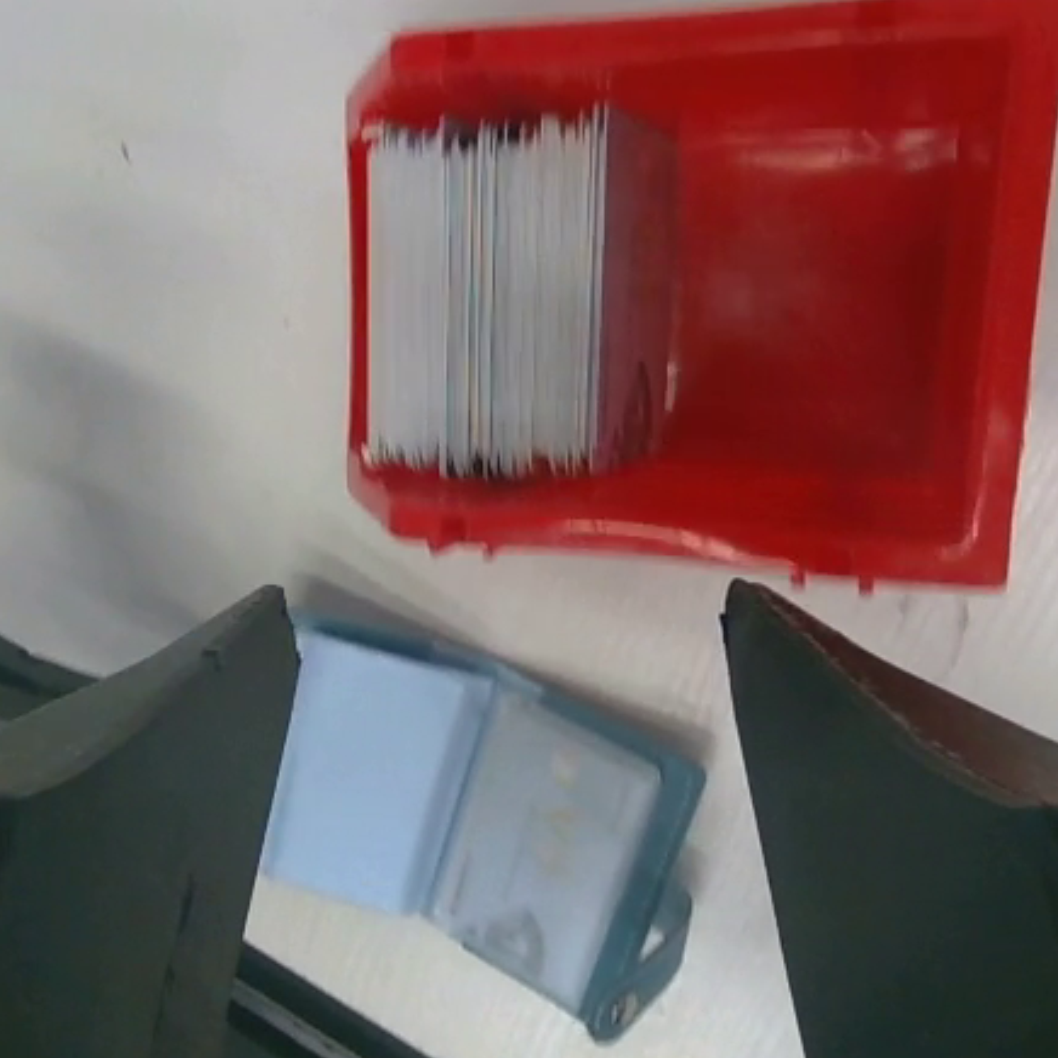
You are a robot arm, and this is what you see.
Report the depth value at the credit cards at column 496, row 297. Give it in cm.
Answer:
24 cm
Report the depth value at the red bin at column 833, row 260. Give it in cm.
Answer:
26 cm
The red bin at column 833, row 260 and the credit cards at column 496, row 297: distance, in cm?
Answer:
10 cm
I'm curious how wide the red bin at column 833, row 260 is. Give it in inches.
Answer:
6 in
